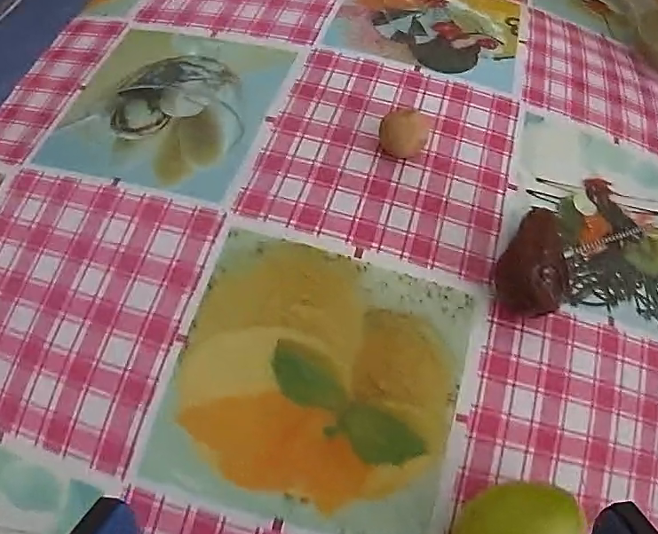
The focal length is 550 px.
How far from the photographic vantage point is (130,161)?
0.260 meters

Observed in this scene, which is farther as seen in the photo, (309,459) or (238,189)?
(238,189)

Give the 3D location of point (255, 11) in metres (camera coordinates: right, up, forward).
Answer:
(-0.048, 0.164, 0.318)

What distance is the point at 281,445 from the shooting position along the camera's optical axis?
0.199 meters

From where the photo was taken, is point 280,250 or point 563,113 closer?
point 280,250

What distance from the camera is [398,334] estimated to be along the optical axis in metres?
0.224

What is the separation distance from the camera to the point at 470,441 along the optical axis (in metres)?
0.204

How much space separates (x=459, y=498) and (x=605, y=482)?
6.7 centimetres

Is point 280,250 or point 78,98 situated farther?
point 78,98

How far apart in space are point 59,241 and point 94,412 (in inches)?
3.39

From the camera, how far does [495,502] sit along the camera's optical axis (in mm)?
166

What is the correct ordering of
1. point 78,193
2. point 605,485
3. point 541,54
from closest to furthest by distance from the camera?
1. point 605,485
2. point 78,193
3. point 541,54

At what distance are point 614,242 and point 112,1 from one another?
350 millimetres

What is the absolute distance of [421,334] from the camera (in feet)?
0.738

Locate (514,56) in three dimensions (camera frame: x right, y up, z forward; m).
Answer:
(0.114, 0.137, 0.314)

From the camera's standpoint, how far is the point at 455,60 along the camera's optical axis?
1.002ft

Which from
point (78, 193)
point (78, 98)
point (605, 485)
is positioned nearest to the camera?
point (605, 485)

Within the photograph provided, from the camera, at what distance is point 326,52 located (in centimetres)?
30.2

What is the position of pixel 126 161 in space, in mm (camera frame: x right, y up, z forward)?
(-102, 55, 259)

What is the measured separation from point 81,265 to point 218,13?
0.610 ft

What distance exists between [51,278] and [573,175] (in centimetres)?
26.9

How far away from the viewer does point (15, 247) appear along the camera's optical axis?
0.234 m

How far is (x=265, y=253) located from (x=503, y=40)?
0.216 m
